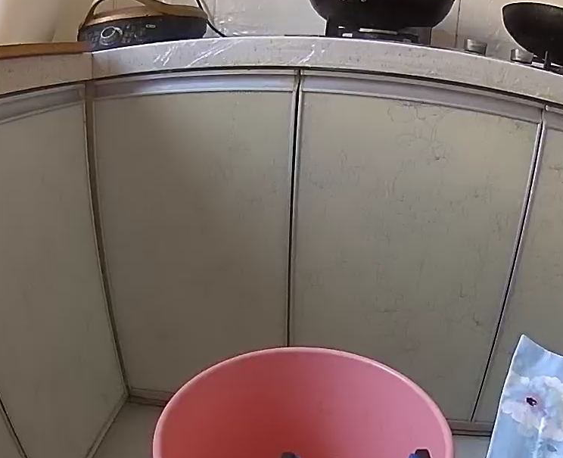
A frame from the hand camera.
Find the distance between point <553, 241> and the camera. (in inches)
Around 28.4 inches.

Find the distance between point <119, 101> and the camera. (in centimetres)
About 77.9 centimetres.

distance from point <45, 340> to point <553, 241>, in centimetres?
Roughly 88.2 centimetres in a straight line.

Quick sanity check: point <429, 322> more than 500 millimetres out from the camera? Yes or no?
yes

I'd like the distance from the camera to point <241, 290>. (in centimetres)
It's roughly 85.9 centimetres from the lens.

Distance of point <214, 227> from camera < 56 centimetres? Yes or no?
no

